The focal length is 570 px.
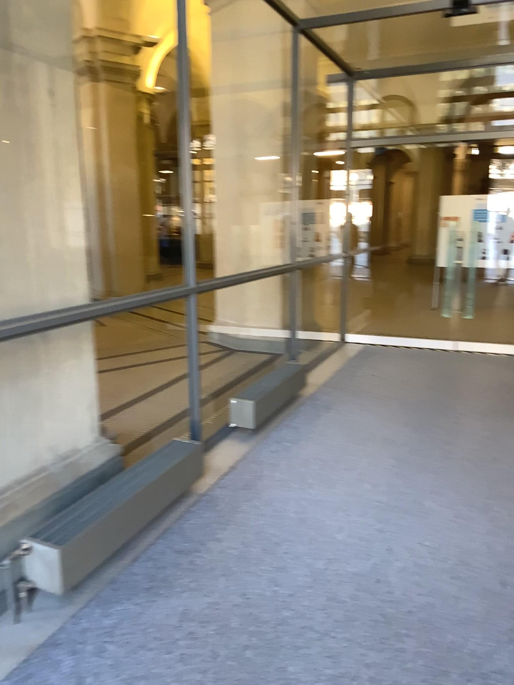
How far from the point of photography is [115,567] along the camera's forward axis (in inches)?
101

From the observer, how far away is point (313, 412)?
4613 mm

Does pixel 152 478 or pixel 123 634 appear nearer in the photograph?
pixel 123 634

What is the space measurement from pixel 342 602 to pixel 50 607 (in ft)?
3.91

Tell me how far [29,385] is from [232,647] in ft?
5.42

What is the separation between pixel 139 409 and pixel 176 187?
1.97m

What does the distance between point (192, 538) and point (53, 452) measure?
0.93 m

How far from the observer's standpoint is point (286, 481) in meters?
3.40

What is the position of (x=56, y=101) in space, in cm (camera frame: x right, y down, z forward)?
(-105, -123, 298)

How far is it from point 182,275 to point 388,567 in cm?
200

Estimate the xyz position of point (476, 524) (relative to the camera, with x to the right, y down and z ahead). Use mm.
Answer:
(1130, 971, 2906)

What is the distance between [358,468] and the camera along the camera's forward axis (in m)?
3.57

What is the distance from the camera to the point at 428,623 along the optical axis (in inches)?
86.6

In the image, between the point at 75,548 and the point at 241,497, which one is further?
the point at 241,497

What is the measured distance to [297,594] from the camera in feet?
7.78

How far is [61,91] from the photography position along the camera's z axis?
3012 millimetres

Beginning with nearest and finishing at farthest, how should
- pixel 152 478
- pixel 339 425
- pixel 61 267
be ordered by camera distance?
pixel 152 478, pixel 61 267, pixel 339 425

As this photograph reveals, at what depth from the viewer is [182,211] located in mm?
3449

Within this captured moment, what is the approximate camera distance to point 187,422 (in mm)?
3576

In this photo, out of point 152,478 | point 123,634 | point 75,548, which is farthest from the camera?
point 152,478

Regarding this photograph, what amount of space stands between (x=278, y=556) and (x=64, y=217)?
210 cm

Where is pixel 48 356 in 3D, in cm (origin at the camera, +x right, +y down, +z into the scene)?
(-112, 11, 306)
